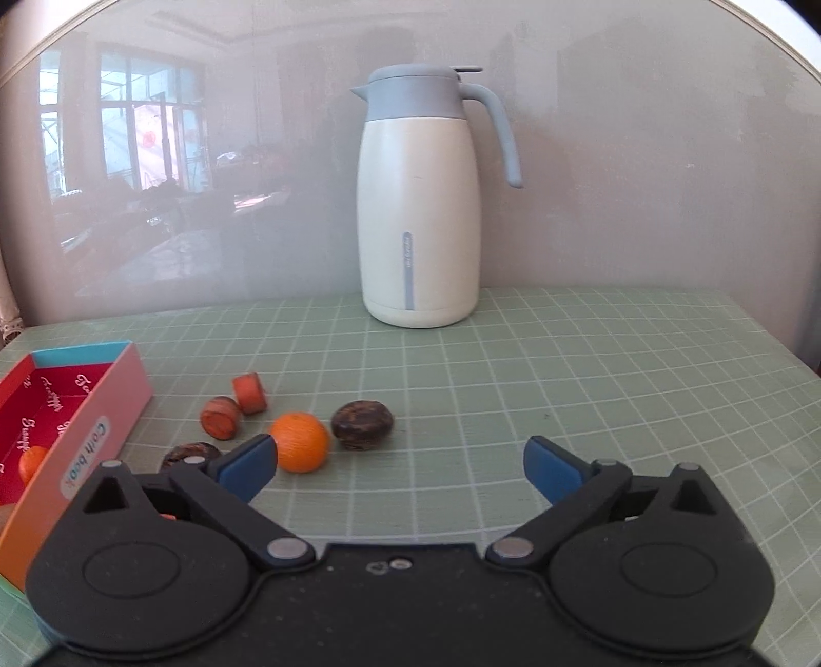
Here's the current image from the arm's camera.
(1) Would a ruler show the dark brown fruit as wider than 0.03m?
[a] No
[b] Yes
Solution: b
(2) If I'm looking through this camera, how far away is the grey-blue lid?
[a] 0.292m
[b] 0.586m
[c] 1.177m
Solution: a
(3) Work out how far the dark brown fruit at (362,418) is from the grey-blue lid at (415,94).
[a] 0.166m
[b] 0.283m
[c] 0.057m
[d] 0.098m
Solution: b
